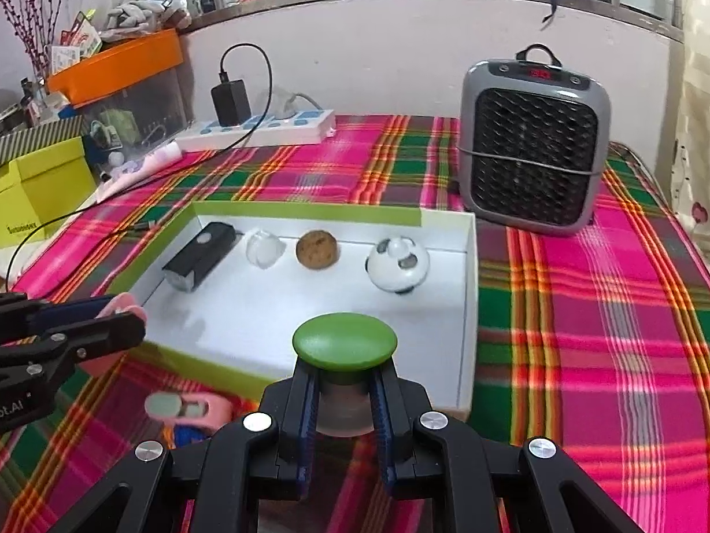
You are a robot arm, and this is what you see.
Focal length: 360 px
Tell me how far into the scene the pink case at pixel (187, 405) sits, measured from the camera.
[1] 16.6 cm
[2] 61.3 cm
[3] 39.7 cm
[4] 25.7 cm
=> 1
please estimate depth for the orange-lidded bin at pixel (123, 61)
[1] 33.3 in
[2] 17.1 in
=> 2
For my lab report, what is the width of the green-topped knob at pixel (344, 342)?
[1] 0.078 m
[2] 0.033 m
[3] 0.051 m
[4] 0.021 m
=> 2
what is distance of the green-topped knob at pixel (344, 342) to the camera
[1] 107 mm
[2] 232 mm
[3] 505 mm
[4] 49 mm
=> 1
